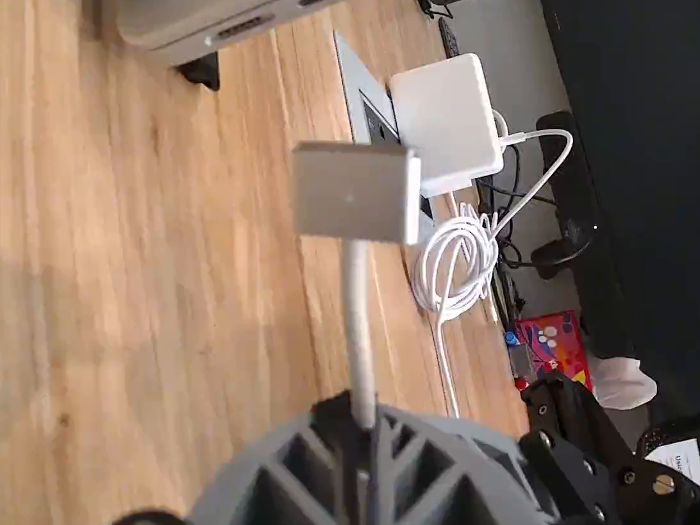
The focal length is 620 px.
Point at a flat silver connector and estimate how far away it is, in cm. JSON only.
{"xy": [358, 202], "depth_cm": 10.1}
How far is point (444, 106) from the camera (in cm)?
47.9
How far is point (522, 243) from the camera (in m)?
1.265
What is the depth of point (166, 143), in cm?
16.9
